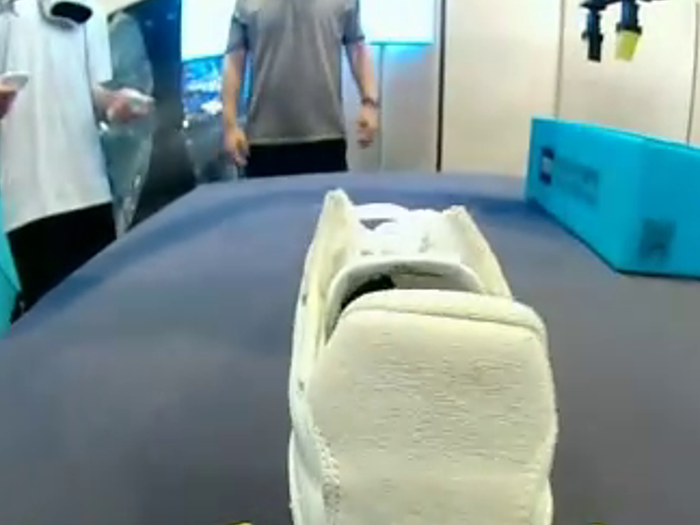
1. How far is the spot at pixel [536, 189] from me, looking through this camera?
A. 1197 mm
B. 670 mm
B
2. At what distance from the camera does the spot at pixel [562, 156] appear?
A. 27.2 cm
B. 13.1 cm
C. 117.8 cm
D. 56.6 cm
D
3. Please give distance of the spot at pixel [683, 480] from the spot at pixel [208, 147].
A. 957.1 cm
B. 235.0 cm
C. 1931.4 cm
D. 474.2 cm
B
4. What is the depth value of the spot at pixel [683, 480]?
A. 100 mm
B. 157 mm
B
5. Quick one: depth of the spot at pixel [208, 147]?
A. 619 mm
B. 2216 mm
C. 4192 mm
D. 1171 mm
B
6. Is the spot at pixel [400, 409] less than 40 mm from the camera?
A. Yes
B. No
B
